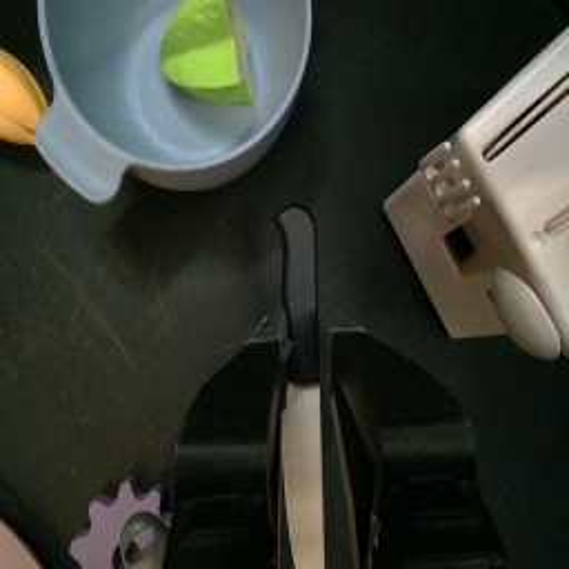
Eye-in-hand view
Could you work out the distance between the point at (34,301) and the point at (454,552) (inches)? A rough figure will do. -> Close to 8 in.
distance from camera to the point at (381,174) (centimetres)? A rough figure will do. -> Depth: 22 cm.
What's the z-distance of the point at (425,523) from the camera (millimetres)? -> The depth is 68 mm.
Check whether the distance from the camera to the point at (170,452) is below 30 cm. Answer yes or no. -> Yes.
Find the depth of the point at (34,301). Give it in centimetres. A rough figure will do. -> 19 cm.
